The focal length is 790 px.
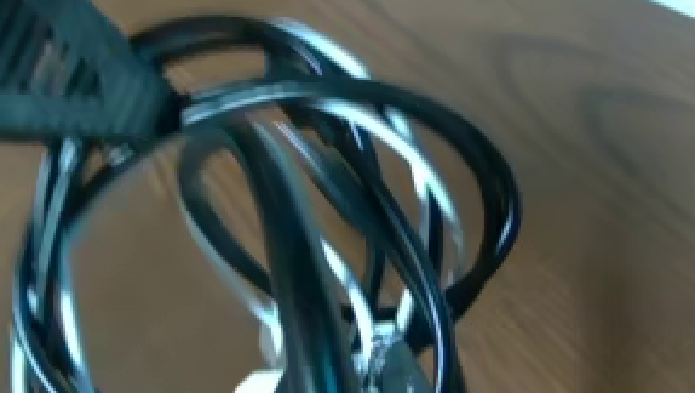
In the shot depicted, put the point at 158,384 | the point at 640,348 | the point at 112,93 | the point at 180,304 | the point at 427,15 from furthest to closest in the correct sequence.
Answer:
the point at 427,15 > the point at 180,304 > the point at 158,384 > the point at 640,348 > the point at 112,93

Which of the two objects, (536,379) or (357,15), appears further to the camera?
(357,15)

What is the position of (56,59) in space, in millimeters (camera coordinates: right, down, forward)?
(-68, -32, 180)

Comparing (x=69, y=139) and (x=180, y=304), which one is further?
(x=180, y=304)

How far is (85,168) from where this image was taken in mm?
190

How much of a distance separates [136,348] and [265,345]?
8.1cm

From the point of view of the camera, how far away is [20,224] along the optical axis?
0.568m

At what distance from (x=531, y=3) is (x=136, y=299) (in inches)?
13.84

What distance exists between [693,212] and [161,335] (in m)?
0.311

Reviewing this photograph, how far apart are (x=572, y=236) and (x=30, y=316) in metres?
0.325

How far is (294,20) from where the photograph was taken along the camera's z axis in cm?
64.9

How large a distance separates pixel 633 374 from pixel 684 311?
0.043m

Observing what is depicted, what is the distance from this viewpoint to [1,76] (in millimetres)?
178

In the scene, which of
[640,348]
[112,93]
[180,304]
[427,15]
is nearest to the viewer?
[112,93]

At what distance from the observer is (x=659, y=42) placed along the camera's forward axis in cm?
52.1

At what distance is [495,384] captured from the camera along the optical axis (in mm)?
397

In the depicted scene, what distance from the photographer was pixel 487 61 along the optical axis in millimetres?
553

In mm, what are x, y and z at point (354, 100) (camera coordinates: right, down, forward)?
(2, -22, 175)

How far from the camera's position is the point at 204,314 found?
47.4 centimetres

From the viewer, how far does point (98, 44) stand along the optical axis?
0.591 ft

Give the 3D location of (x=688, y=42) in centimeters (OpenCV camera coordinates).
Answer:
(22.5, -10.2, 51.4)

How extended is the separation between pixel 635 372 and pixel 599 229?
0.087 metres

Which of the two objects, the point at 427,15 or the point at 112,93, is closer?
the point at 112,93
